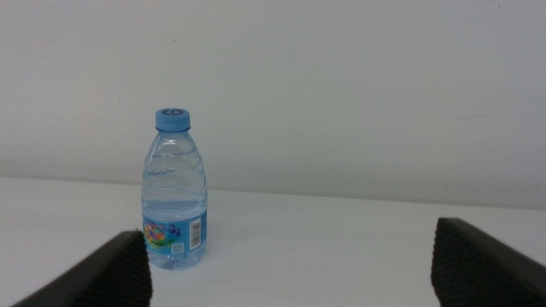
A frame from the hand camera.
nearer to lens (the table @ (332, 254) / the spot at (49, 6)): The table @ (332, 254)
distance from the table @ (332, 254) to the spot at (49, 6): 51.3 cm
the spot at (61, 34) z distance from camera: 59.5 cm
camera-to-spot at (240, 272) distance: 43.8 cm
